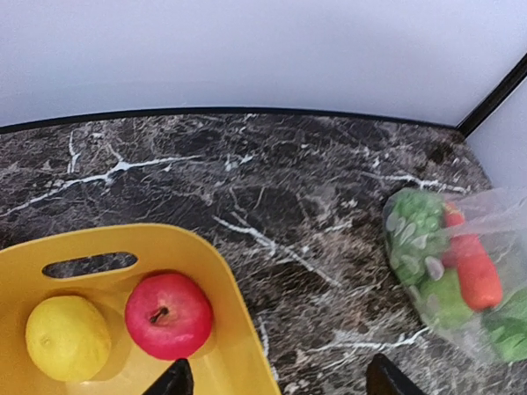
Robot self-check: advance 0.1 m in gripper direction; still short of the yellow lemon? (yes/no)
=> No
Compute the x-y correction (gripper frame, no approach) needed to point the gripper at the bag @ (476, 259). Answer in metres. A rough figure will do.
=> Right by 0.20 m and down by 0.06 m
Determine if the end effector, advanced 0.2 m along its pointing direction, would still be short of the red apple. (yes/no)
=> No
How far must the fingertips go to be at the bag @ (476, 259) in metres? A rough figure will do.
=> Approximately 0.26 m
